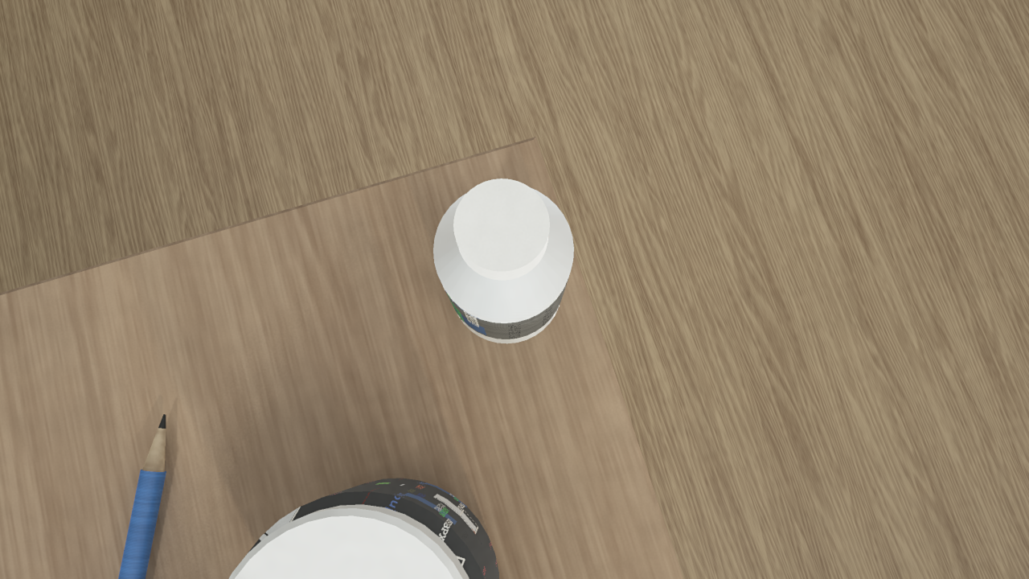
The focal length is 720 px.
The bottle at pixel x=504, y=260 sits 22 cm from the camera.
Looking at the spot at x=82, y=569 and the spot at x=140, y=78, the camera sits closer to the spot at x=82, y=569.
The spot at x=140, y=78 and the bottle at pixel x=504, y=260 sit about 125 cm from each other.
